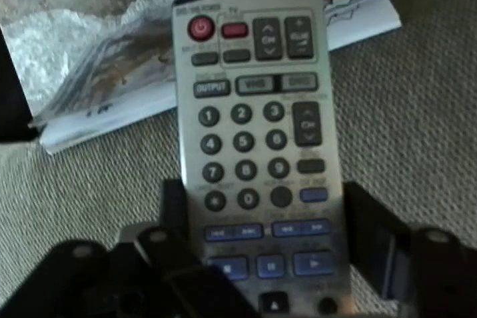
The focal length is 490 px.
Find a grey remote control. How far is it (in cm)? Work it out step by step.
Pixel: (255, 103)
Endpoints: (180, 161), (337, 146)
Size in pixels = sqrt((337 - 180)^2 + (161 - 146)^2) = 158 px
True size ≈ 5.0 cm
Depth = focal length * true size / size in pixels = 490 * 5.0 / 158 = 15.5 cm
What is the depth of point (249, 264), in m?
0.151
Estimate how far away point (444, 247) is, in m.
0.118
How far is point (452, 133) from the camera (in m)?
0.223
